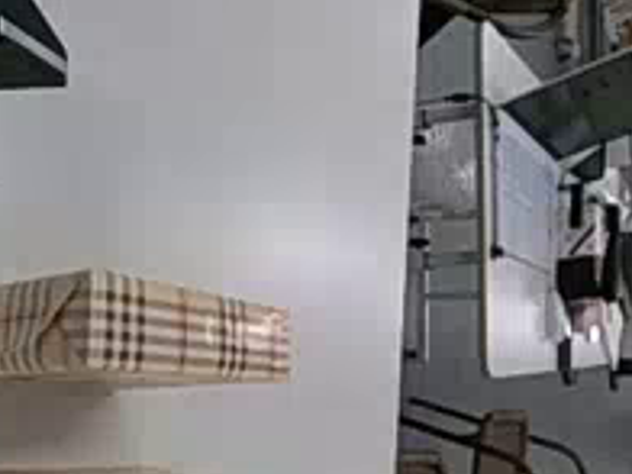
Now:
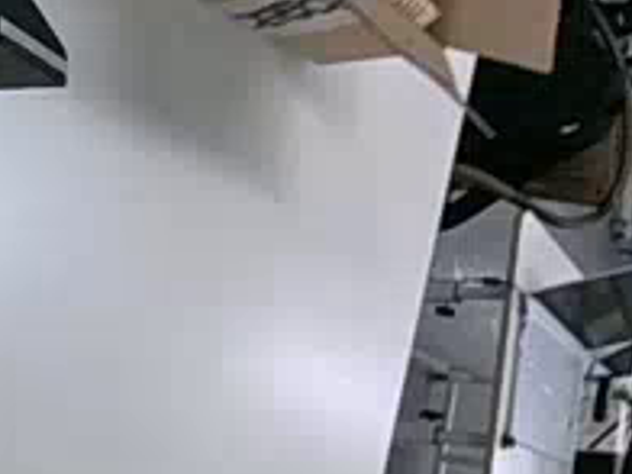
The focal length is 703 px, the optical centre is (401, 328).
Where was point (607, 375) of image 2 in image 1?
[579, 183]
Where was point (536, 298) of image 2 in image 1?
[505, 110]
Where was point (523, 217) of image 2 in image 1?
[482, 29]
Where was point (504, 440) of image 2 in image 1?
[493, 250]
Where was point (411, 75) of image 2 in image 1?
out of view
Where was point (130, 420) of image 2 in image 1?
[193, 214]
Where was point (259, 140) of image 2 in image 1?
out of view
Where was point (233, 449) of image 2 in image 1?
[281, 242]
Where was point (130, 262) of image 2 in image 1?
[164, 62]
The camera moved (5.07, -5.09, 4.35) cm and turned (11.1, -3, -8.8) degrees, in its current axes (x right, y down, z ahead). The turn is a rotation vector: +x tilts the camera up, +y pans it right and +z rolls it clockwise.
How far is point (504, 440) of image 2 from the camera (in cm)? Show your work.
Match in image 1: (493, 250)
Lens distortion: small
With the camera's turn undone = (493, 250) rotated by (-11.1, 3, 8.8) degrees = (531, 404)
Disparity in y = 404 − 440 = -36 px
Pixels from centre = 404 − 328 = 76 px
Depth = (focal length × move down − pixels from centre × move ahead) ÷ disparity = (703 × (-5.09) − 76 × 4.35) ÷ (-36) = (-3578.27 − 330.6) ÷ (-36) = -3908.87 ÷ (-36) = 108.6 cm
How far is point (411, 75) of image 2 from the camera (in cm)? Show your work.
Match in image 1: out of view, so can't triangulate
Depth ≈ 60.8 cm
